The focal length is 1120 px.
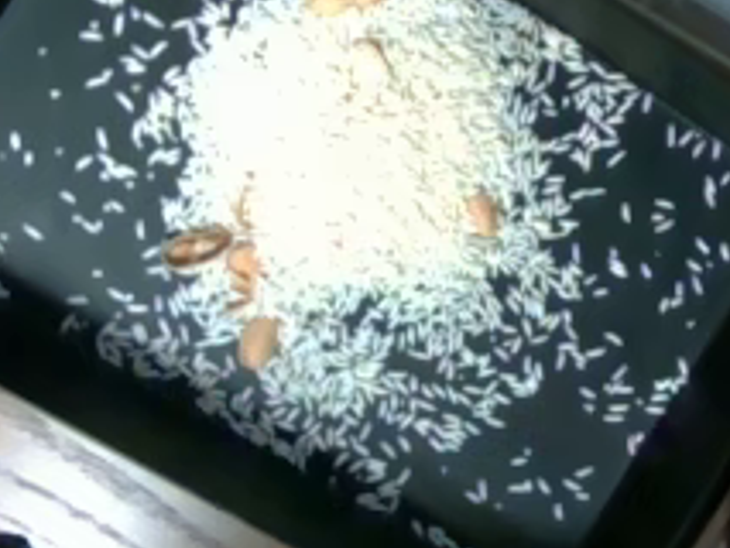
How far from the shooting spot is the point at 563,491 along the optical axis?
377 mm

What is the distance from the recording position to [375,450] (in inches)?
14.74

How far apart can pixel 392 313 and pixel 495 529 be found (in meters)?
0.082

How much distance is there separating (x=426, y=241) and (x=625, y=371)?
3.18 inches

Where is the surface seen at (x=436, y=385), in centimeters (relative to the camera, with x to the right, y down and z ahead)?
(2.5, 3.6, 37.1)

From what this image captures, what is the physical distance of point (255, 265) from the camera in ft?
1.198

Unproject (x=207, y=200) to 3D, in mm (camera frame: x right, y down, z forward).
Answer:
(-48, -24, 362)

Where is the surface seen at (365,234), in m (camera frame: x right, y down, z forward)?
(0.001, -0.013, 0.364)

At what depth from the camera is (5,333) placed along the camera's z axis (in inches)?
14.38

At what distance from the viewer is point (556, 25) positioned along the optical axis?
35.6cm

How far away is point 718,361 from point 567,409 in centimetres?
5.4

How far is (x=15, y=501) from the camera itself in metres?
0.380

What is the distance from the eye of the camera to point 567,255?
1.200 ft

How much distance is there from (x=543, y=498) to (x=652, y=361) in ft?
0.194

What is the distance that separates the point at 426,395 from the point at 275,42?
124mm

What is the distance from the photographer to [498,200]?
363 mm

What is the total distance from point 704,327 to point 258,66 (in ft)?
0.560

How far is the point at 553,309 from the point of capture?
1.208 feet
